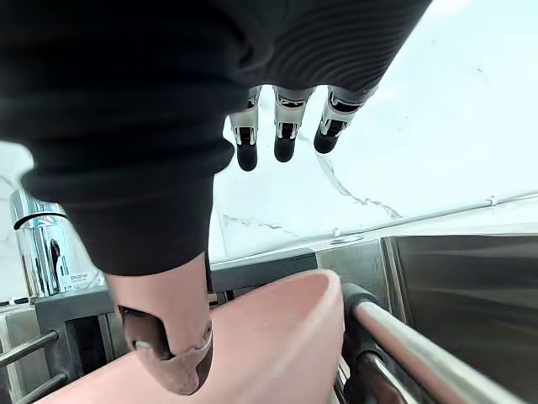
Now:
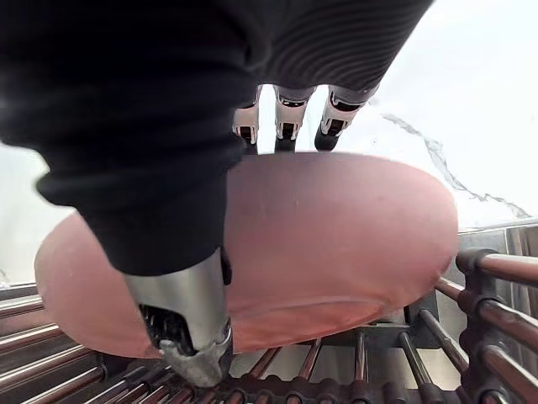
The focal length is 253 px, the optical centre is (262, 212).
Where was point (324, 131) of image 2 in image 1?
on the gripper
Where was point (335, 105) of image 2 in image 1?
on the gripper
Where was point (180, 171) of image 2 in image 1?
on the gripper
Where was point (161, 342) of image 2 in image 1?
on the gripper
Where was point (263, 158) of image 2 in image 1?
on the gripper
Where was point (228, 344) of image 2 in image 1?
on the gripper
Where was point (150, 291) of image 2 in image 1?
on the gripper
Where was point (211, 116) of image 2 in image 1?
on the gripper
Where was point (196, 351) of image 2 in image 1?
on the gripper
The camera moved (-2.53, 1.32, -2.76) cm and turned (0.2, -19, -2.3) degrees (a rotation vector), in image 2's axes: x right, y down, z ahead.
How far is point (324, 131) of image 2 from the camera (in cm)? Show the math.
Same point in image 1: it moves with the camera, so can't triangulate
Estimated depth ≈ 14.9 cm
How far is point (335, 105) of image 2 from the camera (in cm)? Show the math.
Same point in image 1: it moves with the camera, so can't triangulate
Estimated depth ≈ 11.4 cm
